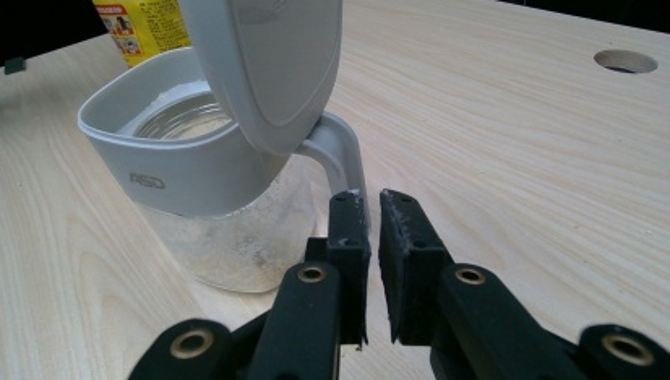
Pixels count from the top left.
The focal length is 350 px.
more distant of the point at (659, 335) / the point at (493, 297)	the point at (659, 335)
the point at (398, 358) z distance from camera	6 inches
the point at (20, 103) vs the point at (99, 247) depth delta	6 inches
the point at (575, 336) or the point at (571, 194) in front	the point at (575, 336)
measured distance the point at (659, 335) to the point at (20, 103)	22 inches
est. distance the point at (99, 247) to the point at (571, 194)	12 inches
